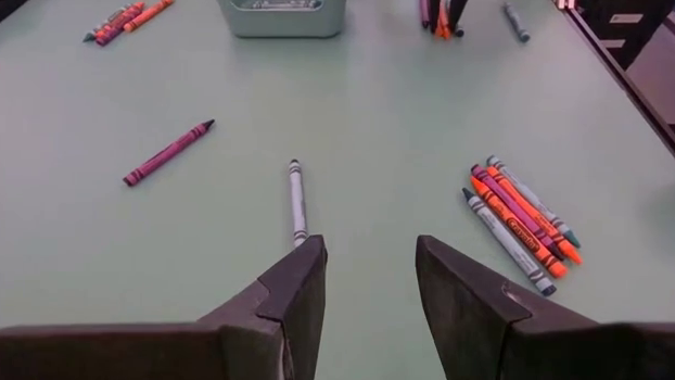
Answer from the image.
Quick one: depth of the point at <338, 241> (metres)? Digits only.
0.261
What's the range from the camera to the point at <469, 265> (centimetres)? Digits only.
8.3
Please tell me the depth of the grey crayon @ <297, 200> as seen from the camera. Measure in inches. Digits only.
10.9
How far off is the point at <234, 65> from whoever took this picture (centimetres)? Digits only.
39.9
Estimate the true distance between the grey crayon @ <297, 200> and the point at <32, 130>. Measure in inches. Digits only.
10.8
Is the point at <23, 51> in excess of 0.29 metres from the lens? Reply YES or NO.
YES
